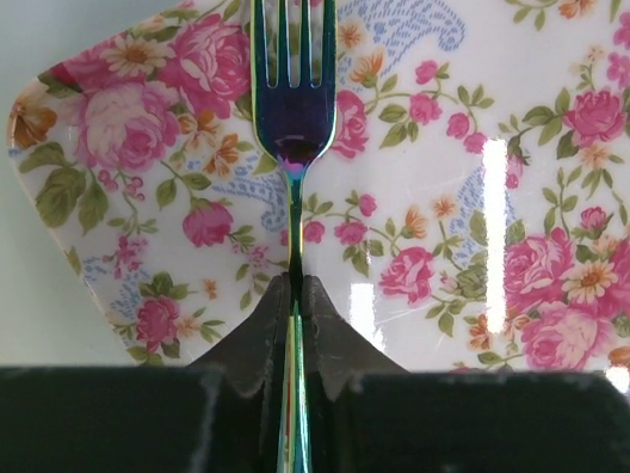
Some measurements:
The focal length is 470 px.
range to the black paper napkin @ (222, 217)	not visible
the floral tray @ (537, 96) camera depth	5 in
estimated depth of the fork @ (295, 118)	5 in
the surface at (97, 221) z distance from camera	6 in
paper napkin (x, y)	paper napkin not found
